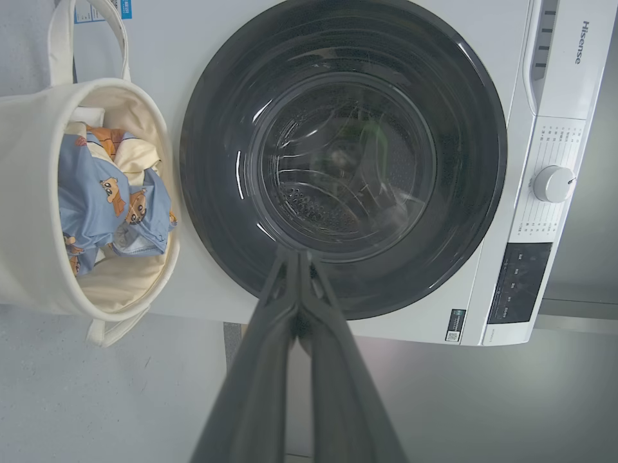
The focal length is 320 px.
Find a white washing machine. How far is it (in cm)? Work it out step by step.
Position in the image: (378, 119)
Endpoints: (178, 172), (576, 172)
Apparent span = 576 - 178 = 398 px
Real span: about 59.7 cm
Distance from the camera = focal length * real span / apparent span = 320 * 59.7 / 398 = 48.0 cm
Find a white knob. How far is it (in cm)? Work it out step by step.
Position in the image: (553, 185)
Endpoints: (534, 179), (572, 189)
Apparent span = sqrt((572 - 534)^2 + (189 - 179)^2) = 39 px
Real span: about 5.4 cm
Distance from the camera = focal length * real span / apparent span = 320 * 5.4 / 39 = 44.3 cm
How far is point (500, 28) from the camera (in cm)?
40.9
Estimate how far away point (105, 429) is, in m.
0.674
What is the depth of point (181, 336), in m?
1.011
